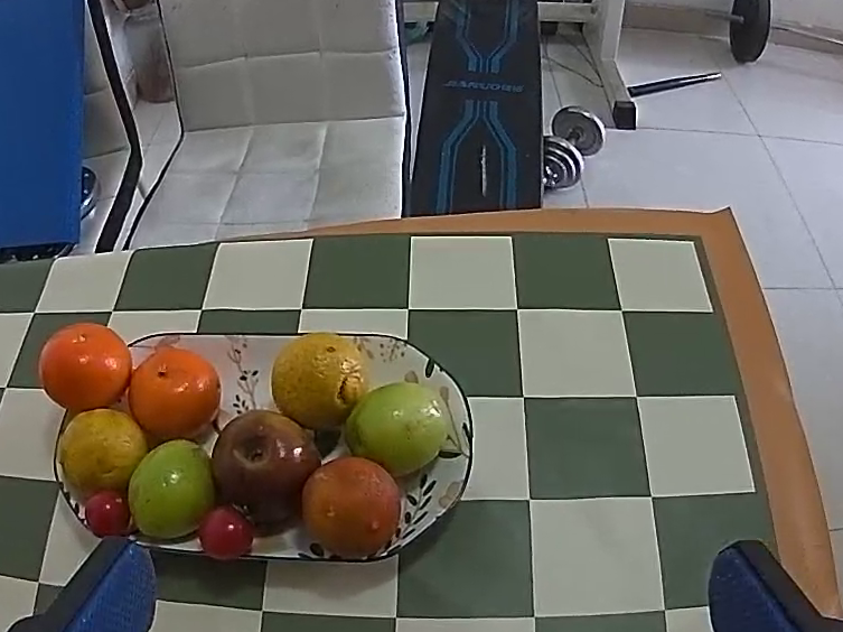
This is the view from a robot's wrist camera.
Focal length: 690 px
Not the length, the width: how wide is the reddish orange in inches? A rough figure will do. Spell it out.
two inches
The red cherry tomatoes is how far from the camera in inches? A rough figure will do. Spell it out.
fourteen inches
Say the depth of the reddish orange. (Unit: inches) A rough figure will do. Spell it out.
fourteen inches
